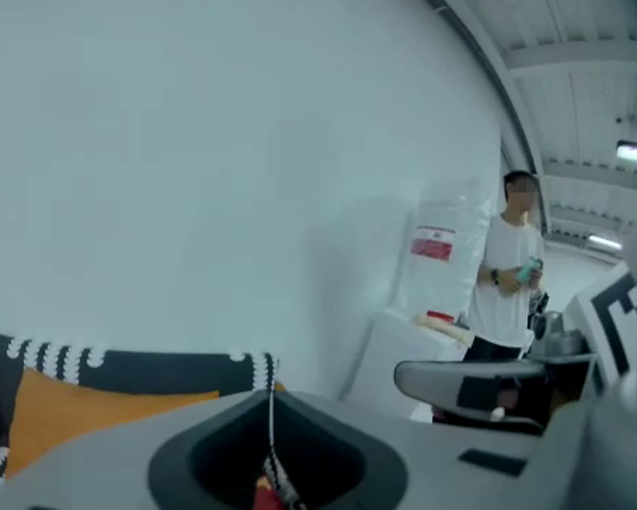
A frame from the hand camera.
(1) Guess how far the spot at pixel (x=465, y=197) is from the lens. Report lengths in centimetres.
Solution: 64.8
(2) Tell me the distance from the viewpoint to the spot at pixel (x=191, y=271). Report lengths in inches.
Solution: 18.2
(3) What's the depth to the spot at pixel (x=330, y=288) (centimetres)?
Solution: 69.4
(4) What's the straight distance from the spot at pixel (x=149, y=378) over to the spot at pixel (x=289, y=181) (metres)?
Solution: 0.642
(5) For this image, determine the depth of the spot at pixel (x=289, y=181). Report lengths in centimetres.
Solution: 57.6
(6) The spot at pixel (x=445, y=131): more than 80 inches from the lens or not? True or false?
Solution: false
